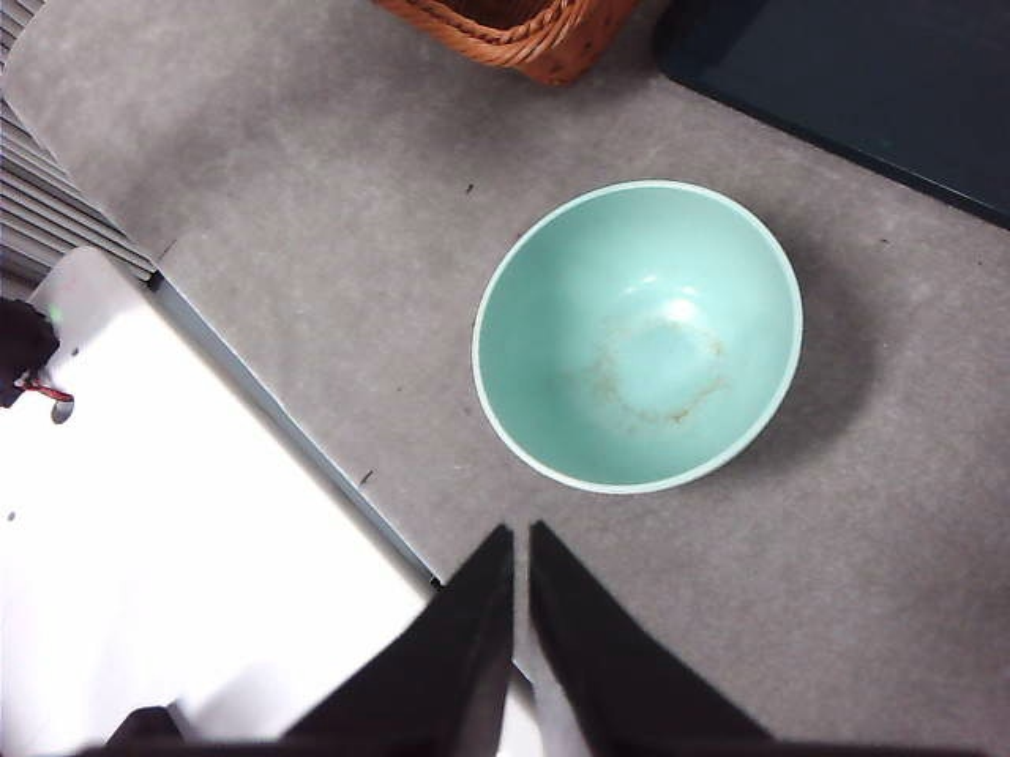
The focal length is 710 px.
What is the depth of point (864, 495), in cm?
26.2
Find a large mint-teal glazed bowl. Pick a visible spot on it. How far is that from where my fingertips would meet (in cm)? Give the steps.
Where the fingertips would meet: at (523, 547), depth ≈ 12.3 cm
Large mint-teal glazed bowl: at (639, 324), depth ≈ 31.1 cm
Forward = object depth − fingertip depth = 31.1 − 12.3 = 18.8 cm
Right of the fingertips ≈ 5.3 cm
Down from the fingertips ≈ -5.3 cm
Total distance = √(forward² + right² + down²) = √(18.8² + 5.3² + (-5.3)²) = 20.2 cm
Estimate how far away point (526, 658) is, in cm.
28.9
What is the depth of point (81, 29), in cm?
57.5
